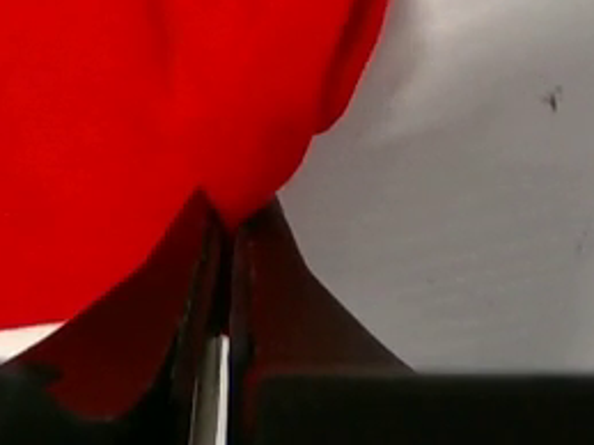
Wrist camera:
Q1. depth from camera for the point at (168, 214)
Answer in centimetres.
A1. 16.7 centimetres or so.

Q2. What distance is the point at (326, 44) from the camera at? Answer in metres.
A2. 0.144 metres from the camera.

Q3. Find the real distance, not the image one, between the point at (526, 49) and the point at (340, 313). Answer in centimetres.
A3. 6.6 centimetres

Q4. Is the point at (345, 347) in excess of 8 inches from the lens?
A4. No.

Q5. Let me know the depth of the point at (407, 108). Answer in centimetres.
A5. Maybe 14.9 centimetres.

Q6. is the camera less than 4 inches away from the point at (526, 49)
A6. No.

